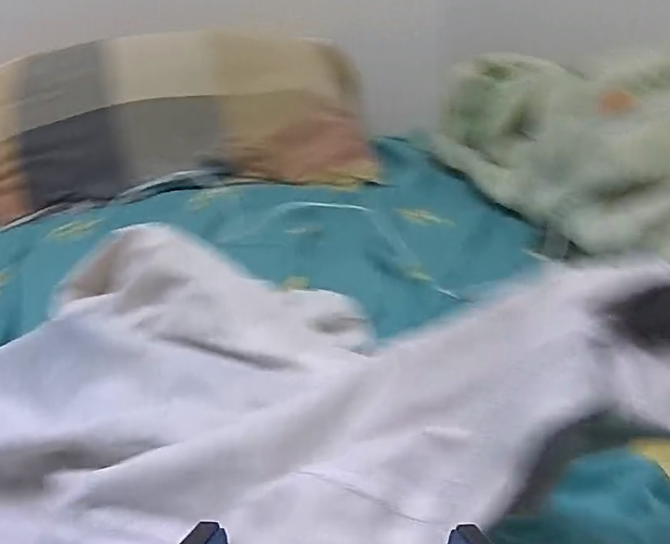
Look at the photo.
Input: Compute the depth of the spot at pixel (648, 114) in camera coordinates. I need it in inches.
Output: Roughly 23.6 inches from the viewpoint.
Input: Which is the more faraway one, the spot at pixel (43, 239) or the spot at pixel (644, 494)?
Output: The spot at pixel (43, 239) is deeper.
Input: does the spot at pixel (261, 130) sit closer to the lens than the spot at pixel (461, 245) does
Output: No
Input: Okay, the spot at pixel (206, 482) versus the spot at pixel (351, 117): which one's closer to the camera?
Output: It looks like the spot at pixel (206, 482) is nearer.
